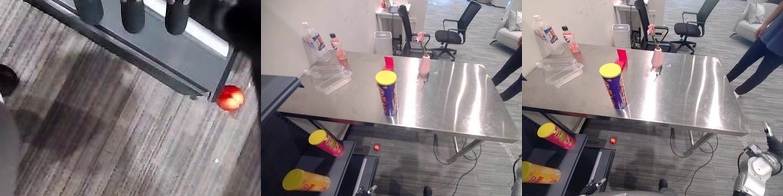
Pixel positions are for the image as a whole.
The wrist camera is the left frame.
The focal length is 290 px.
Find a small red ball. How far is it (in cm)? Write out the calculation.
Pixel: (230, 98)
Endpoints: (224, 111), (237, 85)
Span in the image = sqrt((237 - 224)^2 + (111 - 85)^2) = 29 px
Physical span ≈ 6.3 cm
Depth = focal length * physical span / span in the image = 290 * 6.3 / 29 = 63.0 cm
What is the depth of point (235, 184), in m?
0.689
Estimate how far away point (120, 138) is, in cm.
60.1
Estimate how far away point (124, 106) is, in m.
0.601
